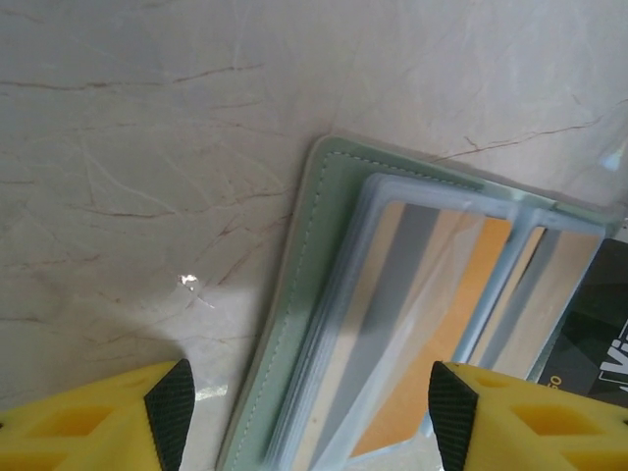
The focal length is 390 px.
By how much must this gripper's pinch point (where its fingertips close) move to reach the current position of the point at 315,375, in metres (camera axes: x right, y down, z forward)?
(0.001, 0.002, 0.010)

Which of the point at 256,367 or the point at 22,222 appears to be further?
the point at 256,367

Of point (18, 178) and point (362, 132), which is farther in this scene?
point (362, 132)

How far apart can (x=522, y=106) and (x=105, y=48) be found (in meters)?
0.109

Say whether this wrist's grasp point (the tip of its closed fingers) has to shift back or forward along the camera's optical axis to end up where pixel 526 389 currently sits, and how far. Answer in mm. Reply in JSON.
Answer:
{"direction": "back", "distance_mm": 20}

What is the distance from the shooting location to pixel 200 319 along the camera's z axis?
3.53 inches

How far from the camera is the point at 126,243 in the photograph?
7.5 centimetres

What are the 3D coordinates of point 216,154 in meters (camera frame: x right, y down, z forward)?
(-0.018, -0.016, 0.076)

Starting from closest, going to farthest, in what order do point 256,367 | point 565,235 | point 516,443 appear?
point 516,443 < point 256,367 < point 565,235

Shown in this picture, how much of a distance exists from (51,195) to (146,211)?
1.6 cm

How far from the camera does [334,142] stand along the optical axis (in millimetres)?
88

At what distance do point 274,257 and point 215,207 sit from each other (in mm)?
20

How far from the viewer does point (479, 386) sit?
7.5cm

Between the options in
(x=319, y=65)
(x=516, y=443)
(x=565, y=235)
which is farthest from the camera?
(x=565, y=235)

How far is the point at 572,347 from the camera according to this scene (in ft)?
0.580

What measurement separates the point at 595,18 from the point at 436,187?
0.249ft

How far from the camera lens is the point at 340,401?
111mm

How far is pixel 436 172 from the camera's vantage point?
0.350 ft

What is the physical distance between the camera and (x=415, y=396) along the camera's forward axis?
130mm

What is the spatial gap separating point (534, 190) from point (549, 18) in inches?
2.14

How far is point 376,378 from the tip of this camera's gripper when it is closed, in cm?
3.0

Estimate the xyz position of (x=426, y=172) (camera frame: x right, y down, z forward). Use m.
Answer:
(0.032, -0.018, 0.105)

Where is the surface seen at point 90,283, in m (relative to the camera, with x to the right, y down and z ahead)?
(-0.042, 0.009, 0.074)

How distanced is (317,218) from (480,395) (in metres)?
0.051

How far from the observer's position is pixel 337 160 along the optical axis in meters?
0.090

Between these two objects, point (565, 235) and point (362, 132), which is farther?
point (565, 235)

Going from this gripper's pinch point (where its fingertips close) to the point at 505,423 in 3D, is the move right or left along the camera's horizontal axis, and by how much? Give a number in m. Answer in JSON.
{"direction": "right", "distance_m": 0.031}
